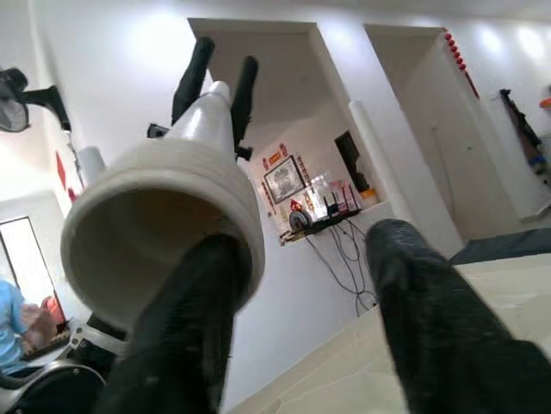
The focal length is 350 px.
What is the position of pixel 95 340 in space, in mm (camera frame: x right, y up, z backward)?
(-143, -109, -278)

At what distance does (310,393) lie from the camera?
0.425 metres

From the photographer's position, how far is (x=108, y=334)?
0.947 feet

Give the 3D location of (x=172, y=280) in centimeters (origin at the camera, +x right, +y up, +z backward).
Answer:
(-2.1, -1.6, -7.2)

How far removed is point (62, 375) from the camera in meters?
0.266

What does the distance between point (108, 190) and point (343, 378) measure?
426 millimetres

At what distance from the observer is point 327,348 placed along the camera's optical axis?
51.8 cm

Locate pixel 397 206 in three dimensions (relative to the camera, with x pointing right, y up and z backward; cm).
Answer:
(26.9, -0.7, -77.2)

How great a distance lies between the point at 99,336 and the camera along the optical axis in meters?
0.279

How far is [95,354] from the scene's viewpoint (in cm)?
28.1

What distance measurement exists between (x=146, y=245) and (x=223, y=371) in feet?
0.158

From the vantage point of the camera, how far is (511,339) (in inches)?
2.48

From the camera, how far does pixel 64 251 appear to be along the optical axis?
8.3 centimetres

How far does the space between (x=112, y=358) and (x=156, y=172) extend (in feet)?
0.875

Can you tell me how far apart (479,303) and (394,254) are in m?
0.019

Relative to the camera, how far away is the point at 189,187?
0.082 metres

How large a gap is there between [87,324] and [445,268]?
0.292 meters
